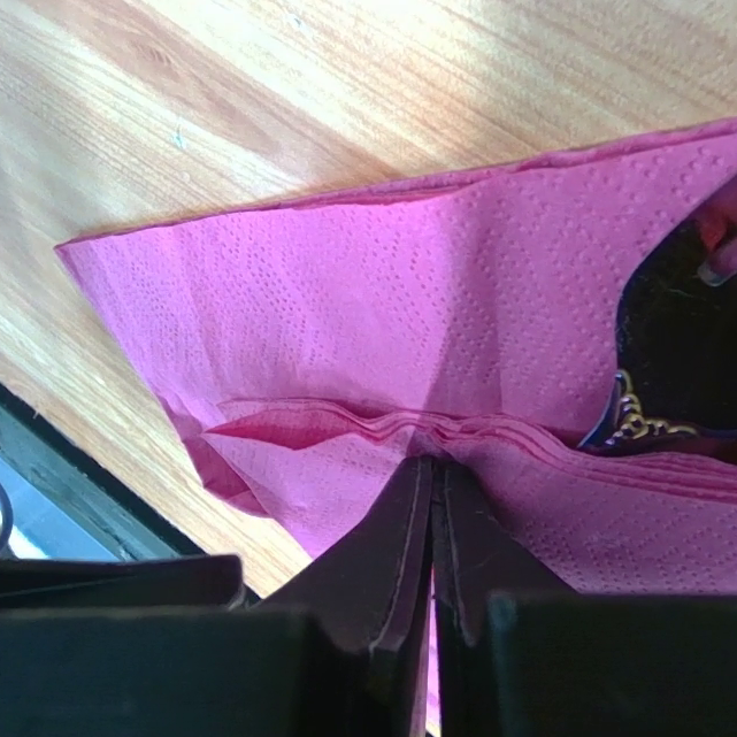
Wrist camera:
What is the lateral distance, with direction, from the gripper tips to the pink napkin at pixel (x=366, y=325)? Approximately 1.1 cm to the left.
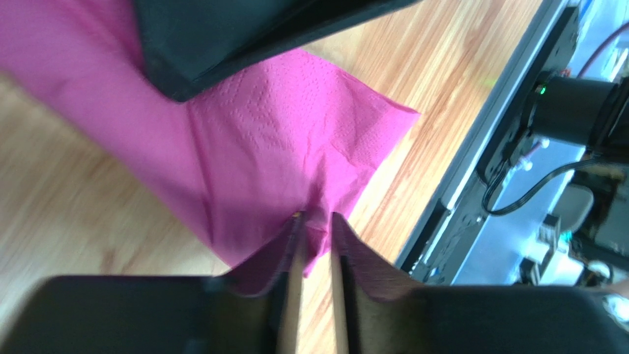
What is the lateral distance, with direction, from the gripper tips to the pink napkin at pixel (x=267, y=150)? Approximately 2.0 cm to the left.
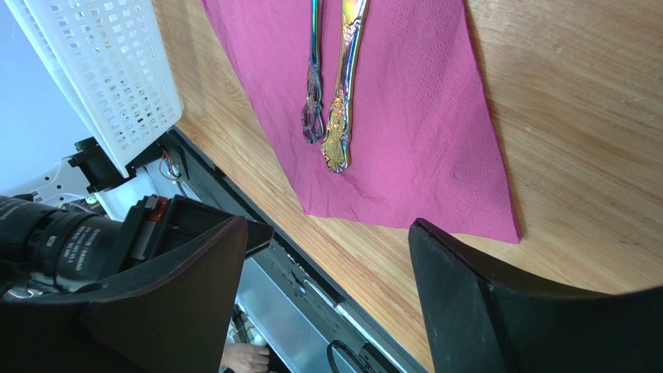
What is the lateral distance, with direction, from the gripper tips to the white basket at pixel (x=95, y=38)? Approximately 21.4 cm to the left.
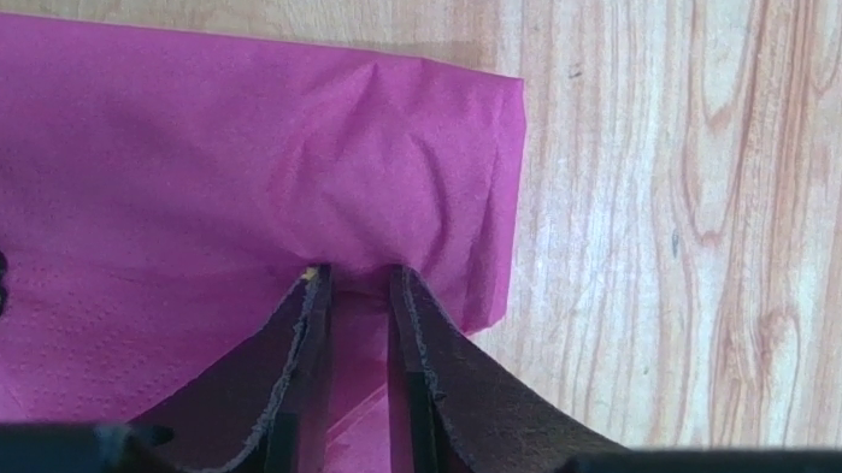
What is the lateral distance, with direction, from the gripper tips to the magenta paper napkin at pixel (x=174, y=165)? Approximately 3.5 cm to the left.
